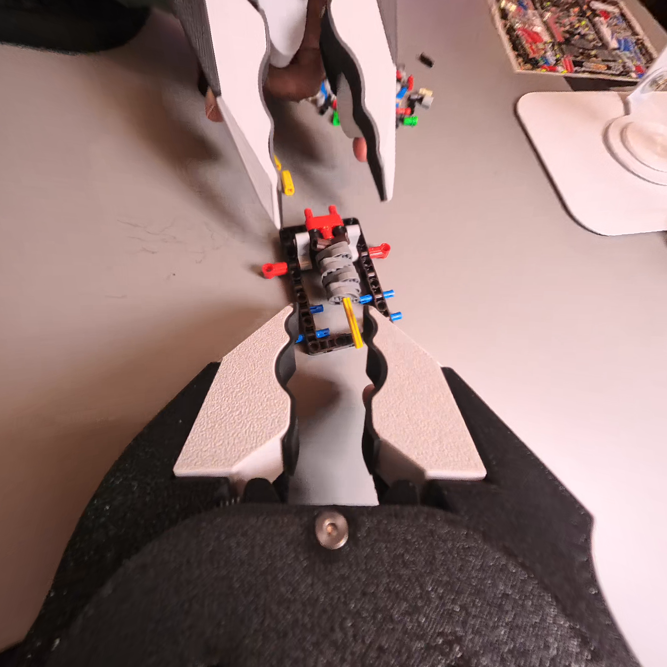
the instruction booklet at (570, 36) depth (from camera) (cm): 32.5
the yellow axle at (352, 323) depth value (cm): 15.5
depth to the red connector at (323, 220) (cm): 17.1
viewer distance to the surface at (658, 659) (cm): 13.9
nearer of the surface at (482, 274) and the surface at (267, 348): surface at (267, 348)
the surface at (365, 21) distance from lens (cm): 13.9
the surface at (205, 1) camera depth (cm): 12.3
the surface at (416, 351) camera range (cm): 10.0
